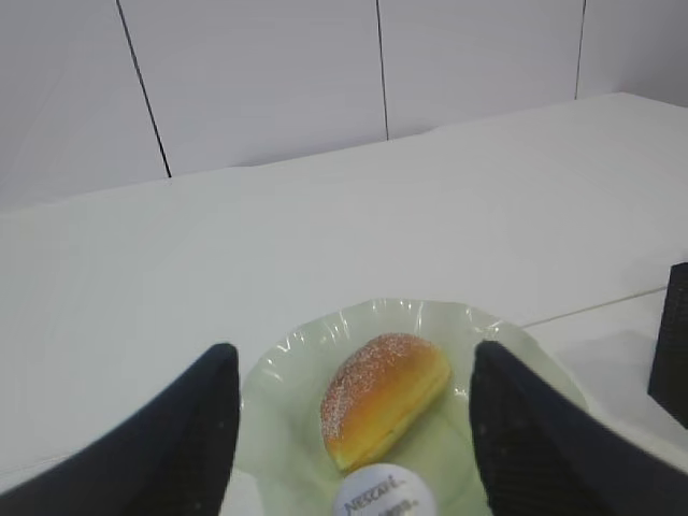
> I need to know whether the white cap located at <385, 495> is less than 4 in from the hand's fingertips.
yes
